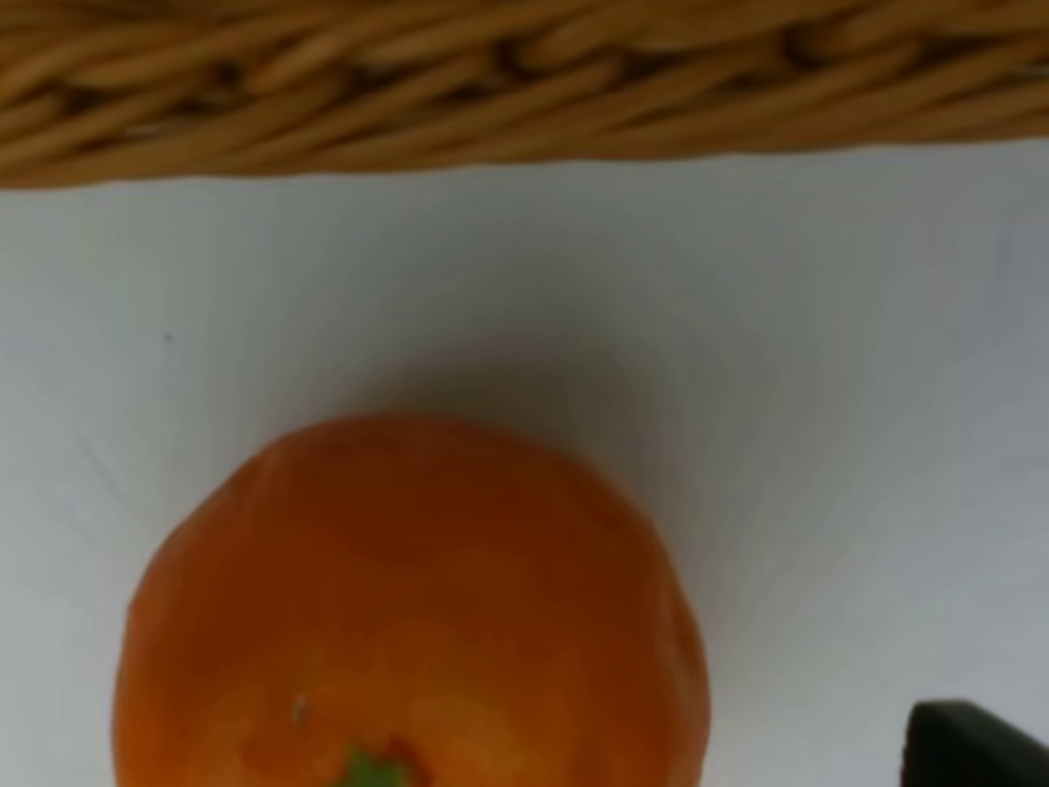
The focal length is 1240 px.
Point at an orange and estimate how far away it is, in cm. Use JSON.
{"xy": [409, 685], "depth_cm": 13.6}
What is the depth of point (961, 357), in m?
0.177
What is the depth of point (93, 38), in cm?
11.2
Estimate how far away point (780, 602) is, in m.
0.186
